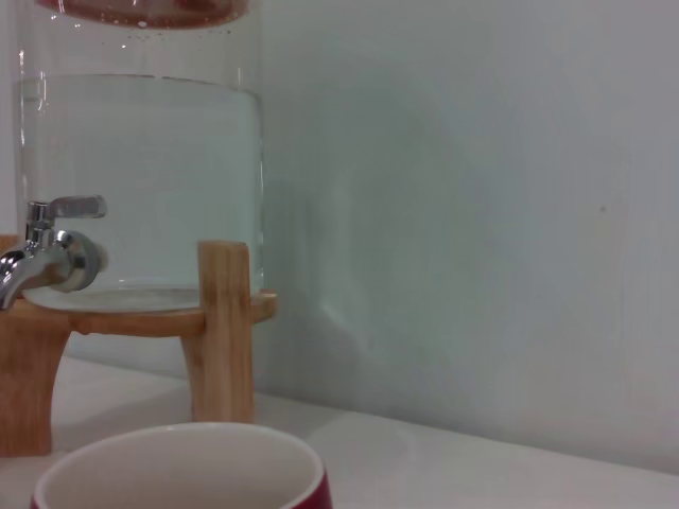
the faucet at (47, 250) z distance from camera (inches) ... 13.4
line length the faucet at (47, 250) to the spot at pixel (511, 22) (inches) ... 12.3
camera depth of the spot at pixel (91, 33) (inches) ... 13.8
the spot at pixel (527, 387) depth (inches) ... 17.6
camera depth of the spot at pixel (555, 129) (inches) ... 16.3
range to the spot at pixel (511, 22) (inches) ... 16.5
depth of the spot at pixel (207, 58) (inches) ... 14.7
